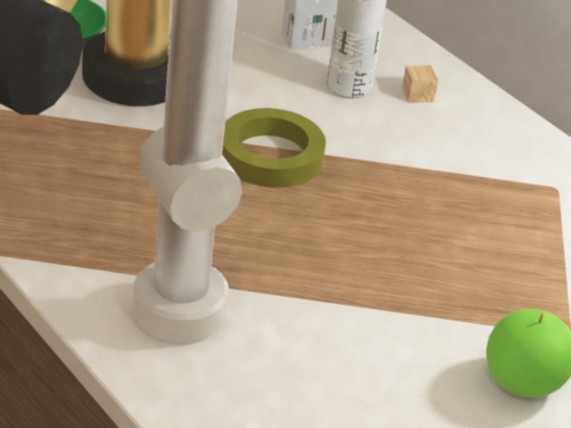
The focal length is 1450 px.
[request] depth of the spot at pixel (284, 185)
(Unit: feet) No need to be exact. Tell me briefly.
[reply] The spot at pixel (284, 185) sits 5 ft from the camera.
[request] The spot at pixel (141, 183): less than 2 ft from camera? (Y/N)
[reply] N
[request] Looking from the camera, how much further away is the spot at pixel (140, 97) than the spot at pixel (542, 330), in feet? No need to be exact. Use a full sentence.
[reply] From the camera, the spot at pixel (140, 97) is more distant than the spot at pixel (542, 330) by 1 ft.
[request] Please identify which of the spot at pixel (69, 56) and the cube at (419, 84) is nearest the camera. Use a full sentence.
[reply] Measured from the camera, the closer of the spot at pixel (69, 56) and the cube at (419, 84) is the spot at pixel (69, 56).
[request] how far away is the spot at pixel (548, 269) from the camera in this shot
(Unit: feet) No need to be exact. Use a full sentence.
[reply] The camera sees the spot at pixel (548, 269) at a depth of 5 ft.
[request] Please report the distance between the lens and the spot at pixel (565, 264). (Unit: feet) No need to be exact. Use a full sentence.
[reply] From the viewpoint of this photo, the spot at pixel (565, 264) is 5 ft away.
